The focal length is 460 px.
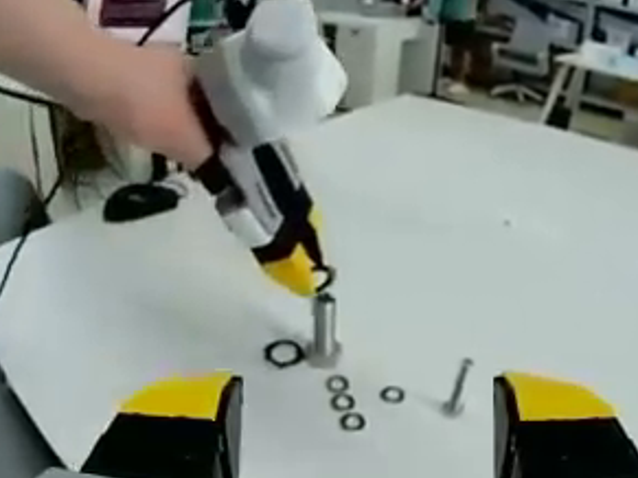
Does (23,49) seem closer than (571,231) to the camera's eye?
Yes

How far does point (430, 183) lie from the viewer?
0.73m

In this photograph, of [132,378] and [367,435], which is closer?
[367,435]

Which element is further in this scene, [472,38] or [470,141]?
[472,38]

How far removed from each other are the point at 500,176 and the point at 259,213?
23.84 inches

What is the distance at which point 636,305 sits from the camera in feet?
1.44

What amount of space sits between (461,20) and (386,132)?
3.46 meters

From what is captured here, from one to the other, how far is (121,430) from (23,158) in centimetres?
216.8

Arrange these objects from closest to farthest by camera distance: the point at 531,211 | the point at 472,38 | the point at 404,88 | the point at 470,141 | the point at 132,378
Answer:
the point at 132,378 < the point at 531,211 < the point at 470,141 < the point at 404,88 < the point at 472,38

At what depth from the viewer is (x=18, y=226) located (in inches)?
27.44

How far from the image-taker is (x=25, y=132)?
1.73 m

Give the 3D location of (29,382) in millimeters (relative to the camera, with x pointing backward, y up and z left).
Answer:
(-339, -135, 255)

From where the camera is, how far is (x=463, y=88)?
14.240 ft

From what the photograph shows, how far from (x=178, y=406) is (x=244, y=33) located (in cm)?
20.3

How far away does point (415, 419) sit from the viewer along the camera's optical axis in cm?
33.9

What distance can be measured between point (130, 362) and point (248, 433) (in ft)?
0.42

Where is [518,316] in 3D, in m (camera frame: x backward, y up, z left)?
(-0.443, -0.085, -0.202)

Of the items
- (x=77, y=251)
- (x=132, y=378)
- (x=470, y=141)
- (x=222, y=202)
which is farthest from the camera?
(x=470, y=141)

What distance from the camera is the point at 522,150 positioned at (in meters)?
0.88

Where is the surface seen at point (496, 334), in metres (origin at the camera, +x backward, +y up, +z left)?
(-0.420, -0.096, -0.169)

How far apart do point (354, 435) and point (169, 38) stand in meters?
0.67

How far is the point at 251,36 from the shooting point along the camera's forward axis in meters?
0.22

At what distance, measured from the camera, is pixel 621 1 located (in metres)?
3.62
